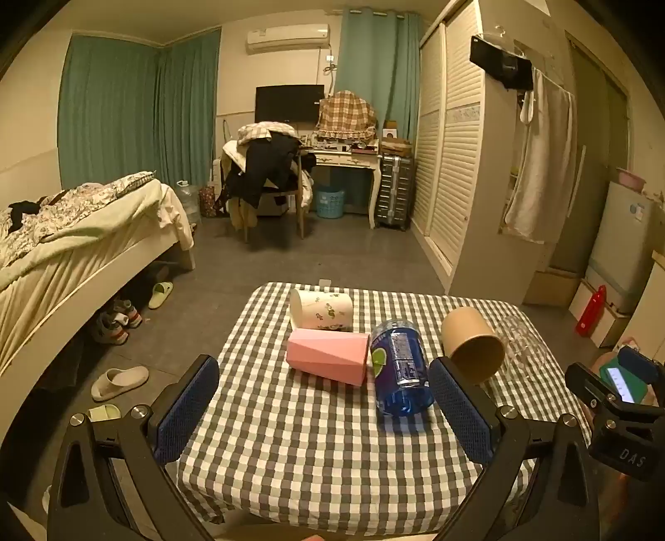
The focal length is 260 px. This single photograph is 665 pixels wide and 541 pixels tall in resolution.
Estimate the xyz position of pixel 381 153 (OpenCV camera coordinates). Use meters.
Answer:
(0.543, -1.218, 2.111)

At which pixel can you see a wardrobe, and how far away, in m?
[457,146], 1.339 m

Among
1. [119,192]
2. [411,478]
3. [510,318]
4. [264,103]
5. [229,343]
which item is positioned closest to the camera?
[411,478]

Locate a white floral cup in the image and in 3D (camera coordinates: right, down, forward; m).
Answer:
[322,309], at (0.000, 0.034, 0.355)

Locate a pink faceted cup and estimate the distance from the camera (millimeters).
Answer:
(328, 355), 287 millimeters

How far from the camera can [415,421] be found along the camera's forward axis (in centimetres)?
25.7

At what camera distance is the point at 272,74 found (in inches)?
80.38

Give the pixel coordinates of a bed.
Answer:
(62, 241)

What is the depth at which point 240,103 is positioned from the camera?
224.9 cm

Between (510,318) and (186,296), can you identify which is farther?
(186,296)

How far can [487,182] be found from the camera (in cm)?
102.7

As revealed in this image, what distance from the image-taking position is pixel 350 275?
161.3cm

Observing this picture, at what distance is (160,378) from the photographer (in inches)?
32.65

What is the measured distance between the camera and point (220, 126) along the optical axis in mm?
2431

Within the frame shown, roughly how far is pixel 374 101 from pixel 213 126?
1.88 m

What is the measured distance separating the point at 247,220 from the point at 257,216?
1.941 feet

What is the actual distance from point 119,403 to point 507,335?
4.060ft

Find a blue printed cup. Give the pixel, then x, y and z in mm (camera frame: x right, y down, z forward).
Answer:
(401, 366), at (85, 88, 257)

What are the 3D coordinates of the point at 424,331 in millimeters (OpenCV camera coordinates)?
(170, 77, 401)

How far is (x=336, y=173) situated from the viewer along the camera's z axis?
252.7cm

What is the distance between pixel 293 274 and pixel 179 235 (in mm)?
762

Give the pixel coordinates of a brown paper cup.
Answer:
(472, 343)

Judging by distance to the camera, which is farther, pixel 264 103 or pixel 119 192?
pixel 264 103
